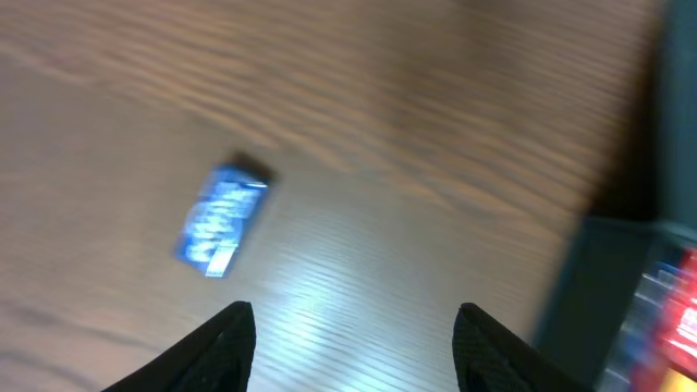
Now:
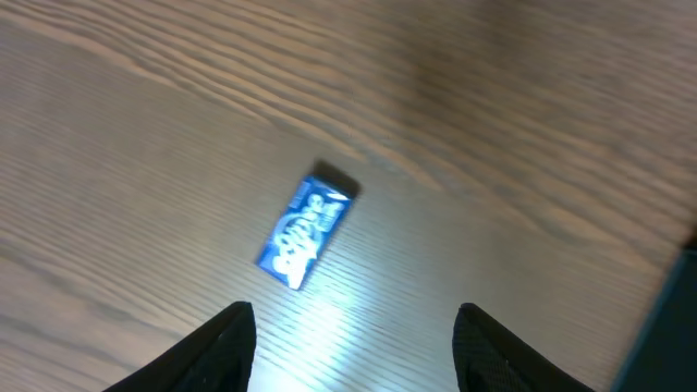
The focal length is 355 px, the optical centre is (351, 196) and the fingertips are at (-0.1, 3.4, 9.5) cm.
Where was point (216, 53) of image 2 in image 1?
[129, 51]
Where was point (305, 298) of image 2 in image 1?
[231, 287]
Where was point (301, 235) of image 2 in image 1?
[217, 222]
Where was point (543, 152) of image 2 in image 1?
[446, 132]
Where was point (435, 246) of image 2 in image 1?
[353, 228]
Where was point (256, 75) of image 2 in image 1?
[170, 71]
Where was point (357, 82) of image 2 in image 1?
[268, 72]
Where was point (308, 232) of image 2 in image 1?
[227, 220]
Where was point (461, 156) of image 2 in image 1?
[371, 139]
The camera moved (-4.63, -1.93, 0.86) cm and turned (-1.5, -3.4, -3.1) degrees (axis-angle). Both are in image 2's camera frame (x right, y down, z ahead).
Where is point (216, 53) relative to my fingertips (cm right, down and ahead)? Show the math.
Same point in image 1: (129, 51)
Lens distortion: small
With the camera's turn undone = (129, 51) rotated by (1.5, 3.4, 3.1) degrees = (163, 34)
Disparity in x = 163 - 216 = -53 px
Pixels from centre = 163 - 351 = -188 px
Depth = (focal length · move right - pixels from centre · move ahead) / disparity = (355 · (-4.63) - (-188) · 0.86) / (-53) = (-1643.65 - (-161.68)) / (-53) = -1481.97 / (-53) = 28.0 cm
Right of the camera = (x - centre x) · depth / focal length = (216 - 351) · 28.0 / 355 = -10.6 cm
Down from the camera = (y - centre y) · depth / focal length = (53 - 196) · 28.0 / 355 = -11.3 cm
Offset = (right, down, depth) - fingertips = (-10.6, -11.3, 28.0) - (-0.1, 3.4, 9.5) = (-10.5, -14.7, 18.5) cm
Between the fingers? no
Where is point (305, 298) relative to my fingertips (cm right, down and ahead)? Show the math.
Same point in image 1: (231, 287)
Lens distortion: small
With the camera's turn undone = (231, 287) rotated by (1.5, 3.4, 3.1) degrees = (250, 270)
Disparity in x = 250 - 305 = -55 px
Pixels from centre = 250 - 351 = -101 px
Depth = (focal length · move right - pixels from centre · move ahead) / disparity = (355 · (-4.63) - (-101) · 0.86) / (-55) = (-1643.65 - (-86.86)) / (-55) = -1556.79 / (-55) = 28.3 cm
Right of the camera = (x - centre x) · depth / focal length = (305 - 351) · 28.3 / 355 = -3.7 cm
Down from the camera = (y - centre y) · depth / focal length = (298 - 196) · 28.3 / 355 = 8.1 cm
Offset = (right, down, depth) - fingertips = (-3.7, 8.1, 28.3) - (-0.1, 3.4, 9.5) = (-3.6, 4.7, 18.8) cm
Between the fingers? no
